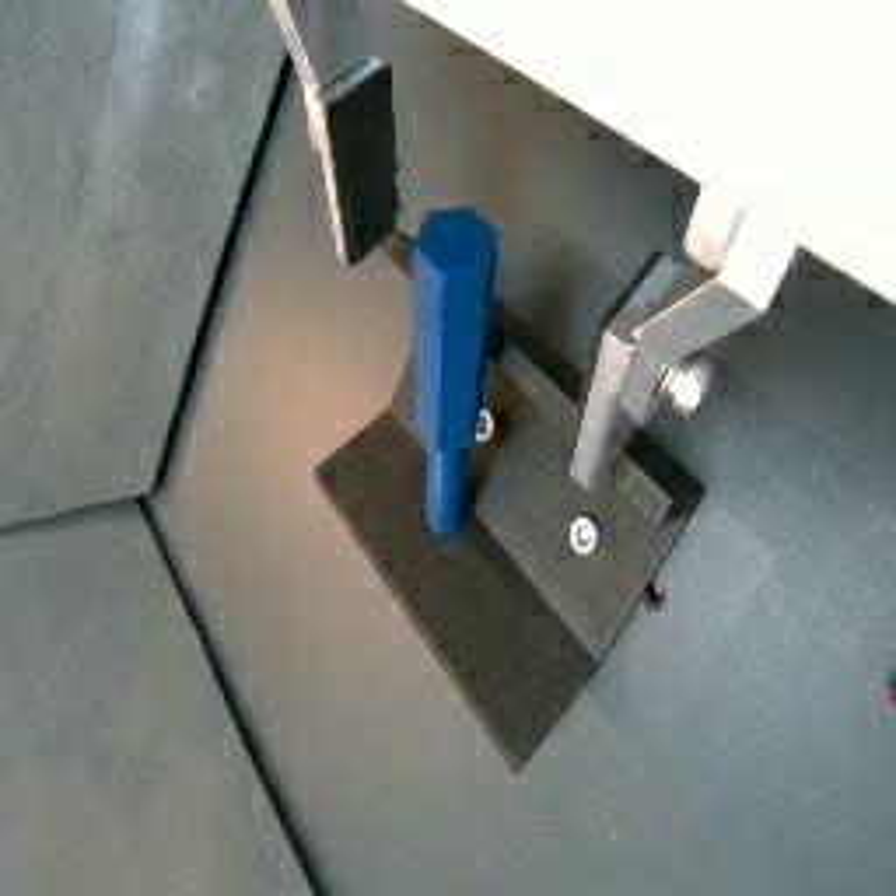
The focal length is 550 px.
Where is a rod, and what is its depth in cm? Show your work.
Location: (449, 369)
Edges: (414, 371), (484, 371)
Apparent size = 484 − 414 = 70 px
Actual size ≈ 2.1 cm
Distance from the camera = focal length × actual size / apparent size = 550 × 2.1 / 70 = 16.5 cm
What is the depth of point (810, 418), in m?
0.16
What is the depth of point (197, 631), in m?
0.35
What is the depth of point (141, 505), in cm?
39.0
